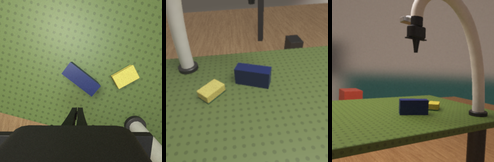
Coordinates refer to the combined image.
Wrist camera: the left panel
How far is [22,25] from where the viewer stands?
41.0 cm

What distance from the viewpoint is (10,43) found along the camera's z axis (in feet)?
1.390

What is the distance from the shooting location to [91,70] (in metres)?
0.438

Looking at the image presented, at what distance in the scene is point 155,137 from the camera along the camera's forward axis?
493 mm

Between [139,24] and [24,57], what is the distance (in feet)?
1.537

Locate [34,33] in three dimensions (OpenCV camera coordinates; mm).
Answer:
(-179, -187, 414)

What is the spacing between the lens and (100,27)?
0.405m

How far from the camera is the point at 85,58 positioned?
0.429m

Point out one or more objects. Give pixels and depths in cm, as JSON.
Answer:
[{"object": "sponge", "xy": [125, 76], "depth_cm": 40.3}, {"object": "block", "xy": [81, 78], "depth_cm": 37.4}]

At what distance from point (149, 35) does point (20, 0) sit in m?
0.496

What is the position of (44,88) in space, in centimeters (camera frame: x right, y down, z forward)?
(-15.8, 3.1, 45.7)

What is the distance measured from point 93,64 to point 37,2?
0.311 meters

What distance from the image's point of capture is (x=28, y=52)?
42.9 cm

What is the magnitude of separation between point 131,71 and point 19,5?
48.5cm

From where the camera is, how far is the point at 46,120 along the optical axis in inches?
19.17
